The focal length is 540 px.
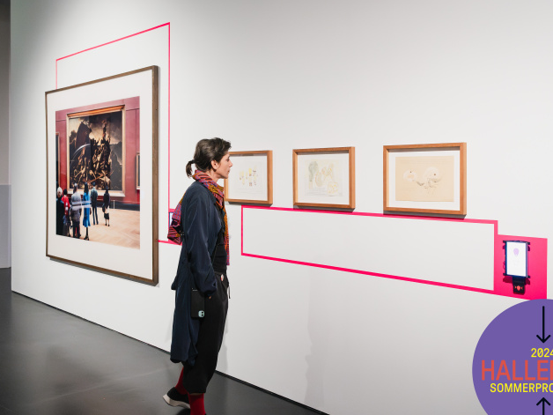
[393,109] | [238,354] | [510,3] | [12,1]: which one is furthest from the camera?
[12,1]

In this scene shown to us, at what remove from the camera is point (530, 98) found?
8.67 feet

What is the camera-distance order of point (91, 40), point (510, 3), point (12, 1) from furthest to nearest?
1. point (12, 1)
2. point (91, 40)
3. point (510, 3)

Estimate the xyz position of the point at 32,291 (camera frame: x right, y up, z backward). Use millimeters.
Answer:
(-3151, -1079, -7050)

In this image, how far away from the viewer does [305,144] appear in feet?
12.2

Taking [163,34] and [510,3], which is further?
[163,34]

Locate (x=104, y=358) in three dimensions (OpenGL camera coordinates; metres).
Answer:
(-1.49, -1.31, -4.73)

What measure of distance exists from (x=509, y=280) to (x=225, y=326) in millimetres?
2349

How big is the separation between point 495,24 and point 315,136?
130cm

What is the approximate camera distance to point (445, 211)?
296 centimetres

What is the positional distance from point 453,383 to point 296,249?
4.43ft

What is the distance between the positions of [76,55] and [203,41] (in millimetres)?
2318

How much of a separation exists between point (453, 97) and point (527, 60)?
0.41m

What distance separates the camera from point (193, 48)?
4.59 meters

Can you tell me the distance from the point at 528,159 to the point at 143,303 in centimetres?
372

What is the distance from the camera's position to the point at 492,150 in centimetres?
279

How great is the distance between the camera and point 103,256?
5677 mm

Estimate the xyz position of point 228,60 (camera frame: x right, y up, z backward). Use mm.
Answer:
(-376, 1152, -4281)

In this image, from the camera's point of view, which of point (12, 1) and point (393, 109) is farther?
point (12, 1)

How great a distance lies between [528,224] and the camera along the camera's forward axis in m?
2.66

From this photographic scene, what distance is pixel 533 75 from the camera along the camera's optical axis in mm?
2630

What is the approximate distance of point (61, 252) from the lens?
6341 millimetres

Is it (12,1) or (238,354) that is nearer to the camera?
(238,354)
